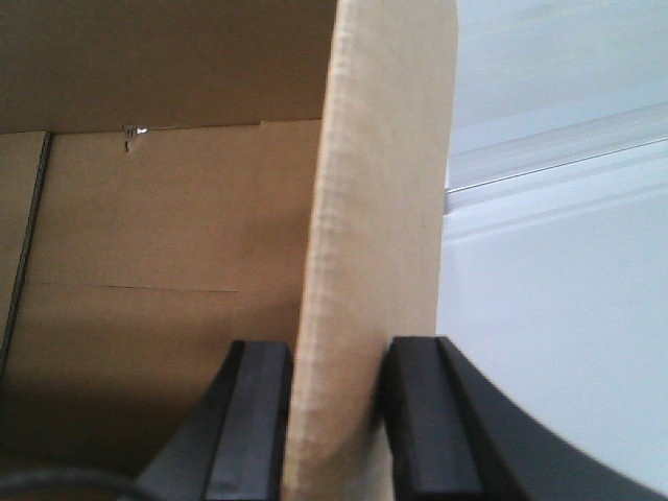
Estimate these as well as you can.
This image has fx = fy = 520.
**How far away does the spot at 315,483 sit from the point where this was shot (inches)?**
about 3.3 in

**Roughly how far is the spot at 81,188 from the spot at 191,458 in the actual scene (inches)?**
about 15.9 in

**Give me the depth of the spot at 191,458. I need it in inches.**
about 2.9 in

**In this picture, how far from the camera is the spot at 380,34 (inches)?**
about 4.3 in

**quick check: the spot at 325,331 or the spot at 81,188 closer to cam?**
the spot at 325,331

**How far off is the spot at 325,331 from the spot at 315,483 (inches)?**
about 1.0 in

